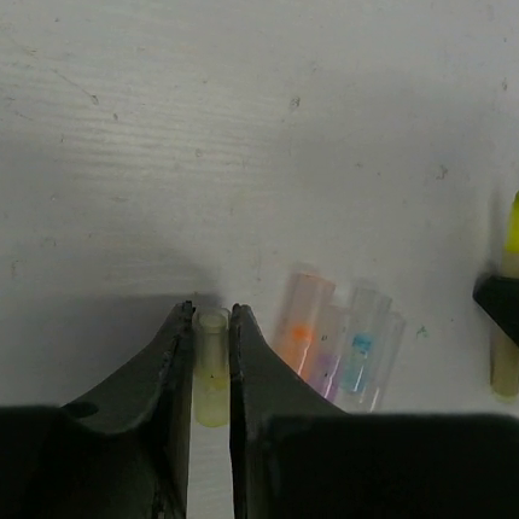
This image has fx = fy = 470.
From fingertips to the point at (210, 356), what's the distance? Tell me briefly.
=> My estimate: 1.5 centimeters.
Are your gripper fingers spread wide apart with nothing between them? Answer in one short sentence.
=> No, there is a small cylindrical object between them.
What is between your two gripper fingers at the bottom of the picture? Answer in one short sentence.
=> It is a translucent, yellowish tube.
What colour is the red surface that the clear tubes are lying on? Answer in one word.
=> White
